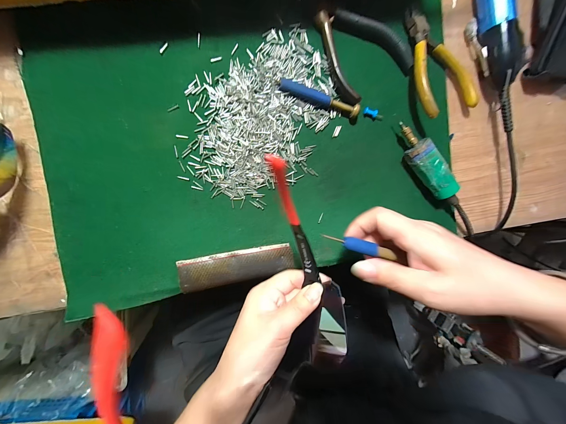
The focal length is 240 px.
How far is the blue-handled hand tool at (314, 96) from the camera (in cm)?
24.8
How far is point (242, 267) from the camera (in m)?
0.25
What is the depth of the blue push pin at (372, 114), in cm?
26.2
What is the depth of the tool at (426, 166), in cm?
26.1
